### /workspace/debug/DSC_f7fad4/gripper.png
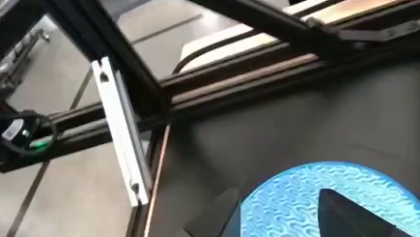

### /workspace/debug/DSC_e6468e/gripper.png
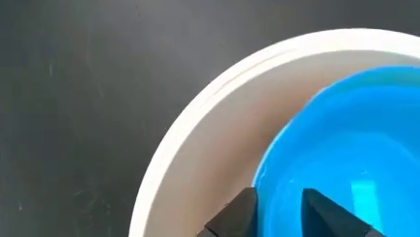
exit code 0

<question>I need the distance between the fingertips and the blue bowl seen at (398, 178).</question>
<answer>It measures 5.9 cm.</answer>
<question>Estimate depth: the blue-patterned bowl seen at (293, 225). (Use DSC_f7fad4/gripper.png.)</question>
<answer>It's roughly 22.3 cm from the lens.</answer>
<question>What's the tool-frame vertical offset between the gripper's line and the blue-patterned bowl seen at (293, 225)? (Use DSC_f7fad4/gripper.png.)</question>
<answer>About 7.3 cm down.</answer>
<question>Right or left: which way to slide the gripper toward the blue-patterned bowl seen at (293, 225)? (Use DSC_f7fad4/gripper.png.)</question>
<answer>Right, judging by the image.</answer>
